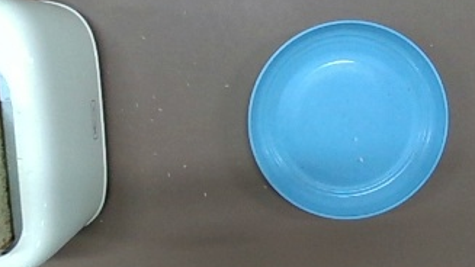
- Could you tell me whether the blue plate would fit into a gap 8.1 cm wide?
- no
- how far is the blue plate at x=347, y=105 from the toaster at x=12, y=45 in real life
- 31.8 cm
